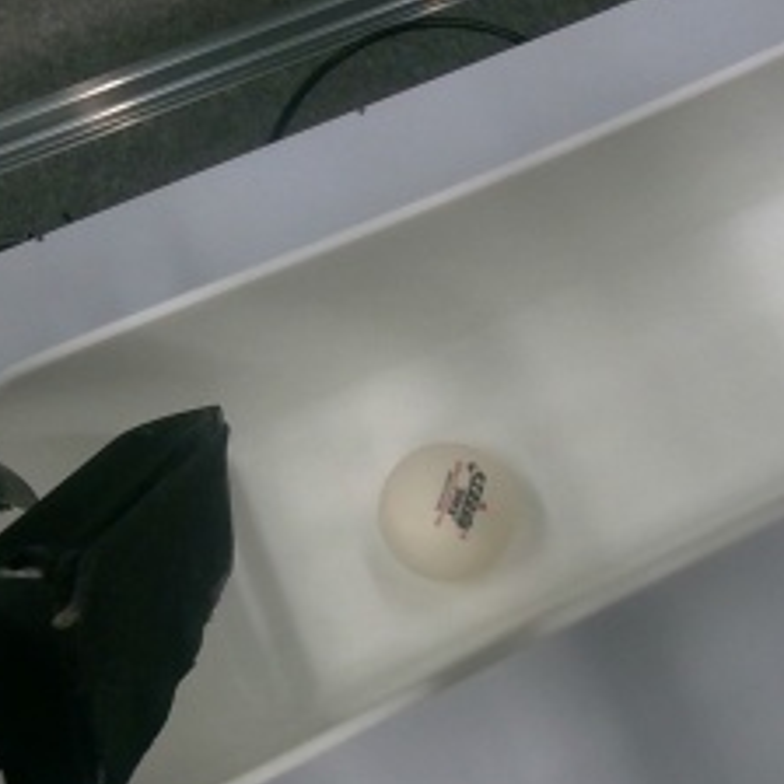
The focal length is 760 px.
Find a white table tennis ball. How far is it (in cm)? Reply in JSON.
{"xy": [453, 491], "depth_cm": 20.8}
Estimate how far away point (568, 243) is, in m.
0.22
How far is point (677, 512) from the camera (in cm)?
24.2
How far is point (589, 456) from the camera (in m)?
0.25
